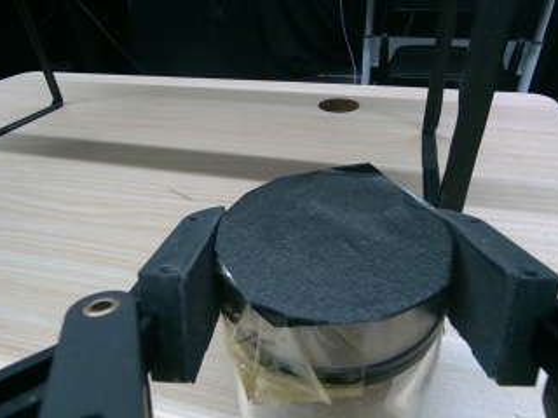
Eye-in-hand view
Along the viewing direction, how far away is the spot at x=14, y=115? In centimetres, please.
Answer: About 47.9 cm from the camera.
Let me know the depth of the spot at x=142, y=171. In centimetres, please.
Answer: About 34.0 cm.
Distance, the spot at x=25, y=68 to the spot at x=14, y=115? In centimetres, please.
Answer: Best guess: 120.5 cm.
